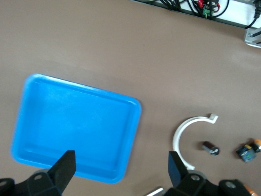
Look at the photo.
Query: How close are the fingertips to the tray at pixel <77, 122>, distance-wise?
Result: About 350 millimeters.
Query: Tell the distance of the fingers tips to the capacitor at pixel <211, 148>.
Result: About 392 millimeters.
